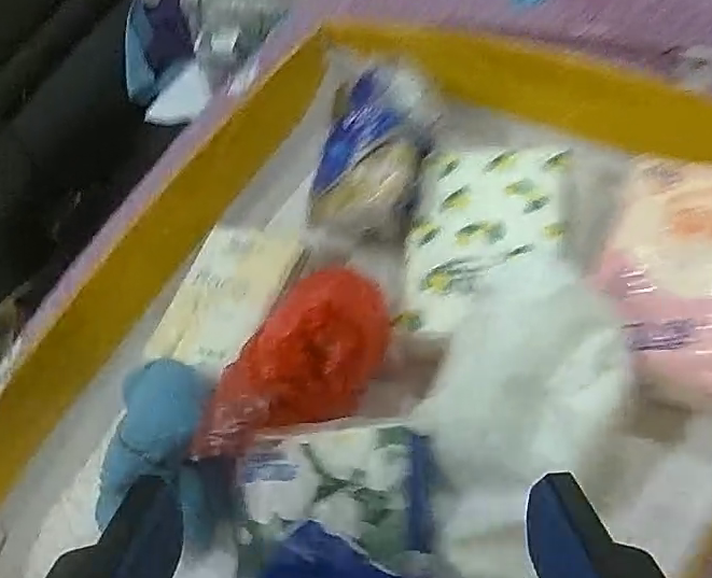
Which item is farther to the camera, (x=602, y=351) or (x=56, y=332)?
(x=56, y=332)

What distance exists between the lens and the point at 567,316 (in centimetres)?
15.7

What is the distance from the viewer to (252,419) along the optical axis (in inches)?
7.37

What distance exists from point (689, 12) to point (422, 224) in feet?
0.565

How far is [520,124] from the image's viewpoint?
244mm

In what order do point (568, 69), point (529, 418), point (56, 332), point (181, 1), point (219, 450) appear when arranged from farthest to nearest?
point (181, 1)
point (56, 332)
point (568, 69)
point (219, 450)
point (529, 418)

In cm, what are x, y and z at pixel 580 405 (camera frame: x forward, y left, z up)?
(15.2, -5.4, -2.8)

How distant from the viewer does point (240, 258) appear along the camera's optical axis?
0.248 meters

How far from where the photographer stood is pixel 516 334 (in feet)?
0.518

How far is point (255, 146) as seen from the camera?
0.284 meters

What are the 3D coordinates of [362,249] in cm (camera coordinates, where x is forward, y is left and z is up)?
(22.2, -0.2, 1.3)

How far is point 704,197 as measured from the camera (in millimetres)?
177

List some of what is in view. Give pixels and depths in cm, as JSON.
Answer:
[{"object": "tray", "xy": [602, 80], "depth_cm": 20.4}, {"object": "blue-and-white tissue pack", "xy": [333, 555], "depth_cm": 16.3}, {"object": "red bag", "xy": [311, 349], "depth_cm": 18.7}]

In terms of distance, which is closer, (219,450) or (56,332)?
(219,450)

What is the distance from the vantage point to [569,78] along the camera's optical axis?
0.214 metres

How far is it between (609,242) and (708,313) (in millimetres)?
38

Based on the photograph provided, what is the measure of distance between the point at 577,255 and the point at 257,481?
4.51 inches

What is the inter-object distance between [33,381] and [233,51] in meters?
0.769
